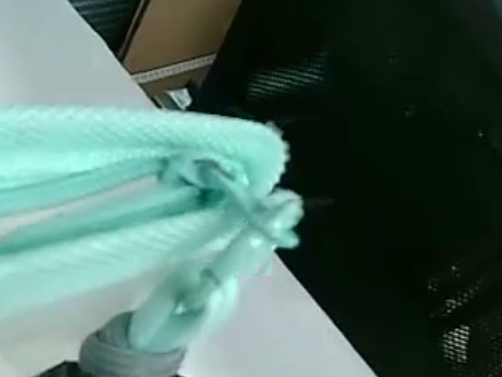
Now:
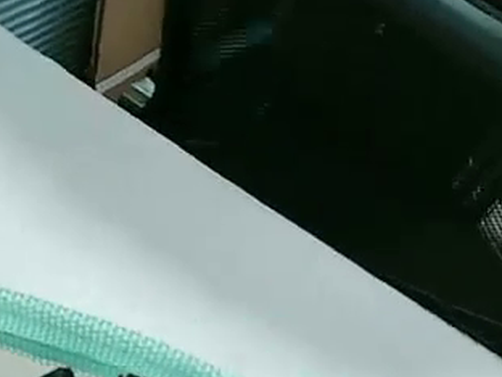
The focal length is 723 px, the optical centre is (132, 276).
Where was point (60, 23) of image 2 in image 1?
[98, 3]
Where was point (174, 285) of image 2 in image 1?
hidden
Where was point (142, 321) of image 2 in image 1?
hidden
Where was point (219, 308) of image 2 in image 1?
out of view
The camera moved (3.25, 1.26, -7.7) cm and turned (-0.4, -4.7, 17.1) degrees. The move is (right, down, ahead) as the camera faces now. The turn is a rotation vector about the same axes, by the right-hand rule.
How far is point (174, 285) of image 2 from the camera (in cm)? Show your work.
In image 1: hidden, so can't triangulate
Depth ≈ 44.8 cm
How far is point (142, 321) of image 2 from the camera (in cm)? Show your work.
In image 1: hidden, so can't triangulate
Depth ≈ 42.7 cm
